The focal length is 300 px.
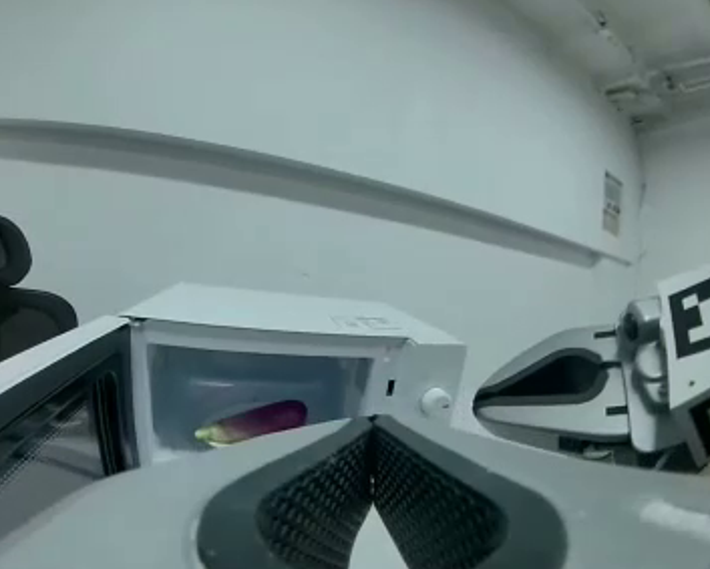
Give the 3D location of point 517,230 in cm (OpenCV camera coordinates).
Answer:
(112.4, -37.0, 191.0)

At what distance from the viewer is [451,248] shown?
1744 mm

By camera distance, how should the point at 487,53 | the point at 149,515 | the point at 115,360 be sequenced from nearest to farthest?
the point at 149,515, the point at 115,360, the point at 487,53

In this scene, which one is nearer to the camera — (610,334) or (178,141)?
(610,334)

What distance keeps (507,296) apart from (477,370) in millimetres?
559

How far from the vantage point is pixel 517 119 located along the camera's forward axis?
1664 millimetres

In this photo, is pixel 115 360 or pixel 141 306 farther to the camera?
pixel 141 306

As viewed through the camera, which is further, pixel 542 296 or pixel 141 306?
pixel 542 296

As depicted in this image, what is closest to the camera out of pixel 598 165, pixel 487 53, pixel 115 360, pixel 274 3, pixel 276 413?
pixel 115 360

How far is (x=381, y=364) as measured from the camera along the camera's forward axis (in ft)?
1.315

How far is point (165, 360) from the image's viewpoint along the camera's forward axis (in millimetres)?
502

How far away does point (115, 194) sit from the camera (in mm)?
1130

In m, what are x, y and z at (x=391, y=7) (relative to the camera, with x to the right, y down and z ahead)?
(0.175, -1.502, 1.271)

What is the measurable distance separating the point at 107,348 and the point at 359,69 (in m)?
1.531

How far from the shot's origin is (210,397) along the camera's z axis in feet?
1.787

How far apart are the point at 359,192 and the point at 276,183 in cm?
41.4

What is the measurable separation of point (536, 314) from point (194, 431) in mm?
2343

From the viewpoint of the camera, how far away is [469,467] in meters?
0.069

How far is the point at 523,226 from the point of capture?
1.802 m

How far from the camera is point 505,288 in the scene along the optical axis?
76.72 inches

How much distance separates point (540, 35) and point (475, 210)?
1666 mm

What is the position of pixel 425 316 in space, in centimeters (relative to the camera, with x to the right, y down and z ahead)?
(40.9, 19.1, 174.2)

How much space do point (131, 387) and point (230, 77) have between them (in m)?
1.313
